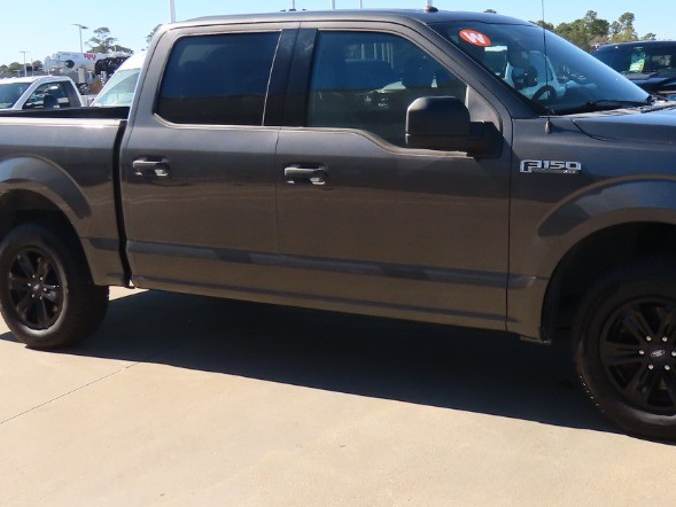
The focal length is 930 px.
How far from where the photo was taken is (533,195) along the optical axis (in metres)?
3.95

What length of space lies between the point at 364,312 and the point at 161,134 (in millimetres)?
1536

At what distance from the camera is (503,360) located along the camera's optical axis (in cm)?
521

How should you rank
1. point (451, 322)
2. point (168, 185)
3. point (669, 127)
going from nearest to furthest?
point (669, 127), point (451, 322), point (168, 185)

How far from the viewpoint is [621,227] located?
3.91 meters

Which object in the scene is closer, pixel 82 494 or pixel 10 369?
pixel 82 494

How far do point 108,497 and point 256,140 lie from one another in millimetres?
1798

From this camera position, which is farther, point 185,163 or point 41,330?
point 41,330

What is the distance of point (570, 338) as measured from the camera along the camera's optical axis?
4.19m

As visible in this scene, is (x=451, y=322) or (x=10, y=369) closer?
(x=451, y=322)

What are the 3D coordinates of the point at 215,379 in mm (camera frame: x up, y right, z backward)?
(-657, -634, -5279)

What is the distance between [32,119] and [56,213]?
0.58 metres

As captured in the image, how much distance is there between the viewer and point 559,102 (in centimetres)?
429

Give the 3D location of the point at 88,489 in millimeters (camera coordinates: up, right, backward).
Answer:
(-919, -964, -4057)

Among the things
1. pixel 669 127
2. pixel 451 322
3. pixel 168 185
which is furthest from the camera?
pixel 168 185

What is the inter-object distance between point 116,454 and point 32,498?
0.42 metres

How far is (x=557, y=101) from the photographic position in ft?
14.1

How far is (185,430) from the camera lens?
4.57 meters

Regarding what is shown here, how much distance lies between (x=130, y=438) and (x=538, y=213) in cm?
211

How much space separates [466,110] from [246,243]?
4.94 ft

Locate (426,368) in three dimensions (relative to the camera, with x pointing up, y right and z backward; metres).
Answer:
(-0.62, 0.49, -5.17)

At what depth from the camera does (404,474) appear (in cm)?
390

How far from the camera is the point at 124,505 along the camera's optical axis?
12.7 ft
